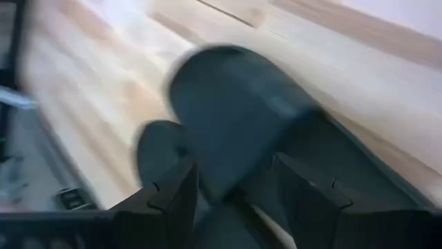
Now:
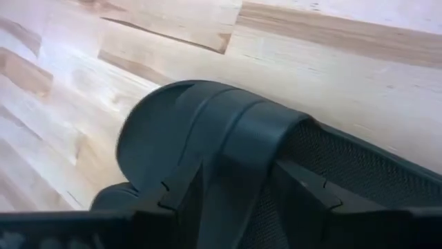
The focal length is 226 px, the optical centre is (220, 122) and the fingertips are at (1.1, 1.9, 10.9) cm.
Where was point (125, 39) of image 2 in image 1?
[175, 4]
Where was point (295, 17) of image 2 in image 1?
[321, 5]
